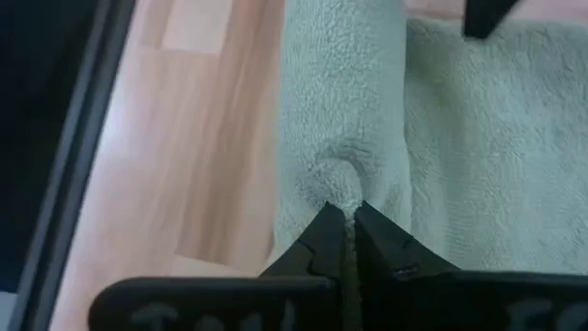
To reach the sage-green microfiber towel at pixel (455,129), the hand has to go right.
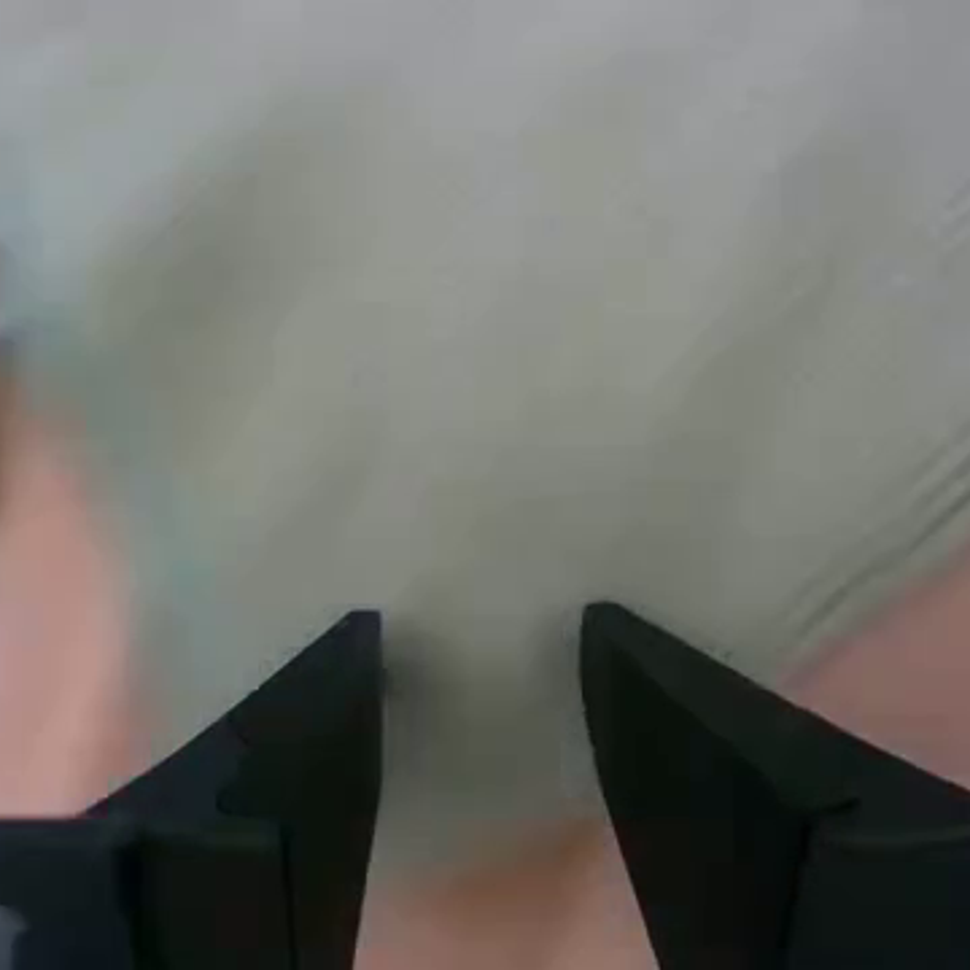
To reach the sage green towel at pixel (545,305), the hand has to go right.
